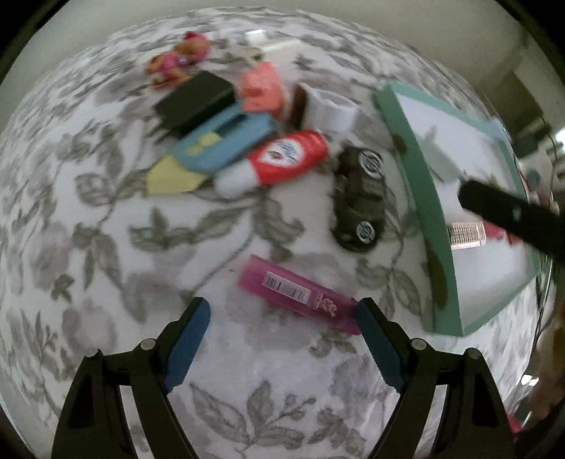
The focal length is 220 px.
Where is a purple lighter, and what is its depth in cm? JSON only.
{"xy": [289, 290], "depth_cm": 11.0}
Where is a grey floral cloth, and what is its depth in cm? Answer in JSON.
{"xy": [102, 262], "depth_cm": 10.9}
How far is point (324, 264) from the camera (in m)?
0.13
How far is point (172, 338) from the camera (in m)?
0.07
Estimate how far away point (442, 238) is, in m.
0.12
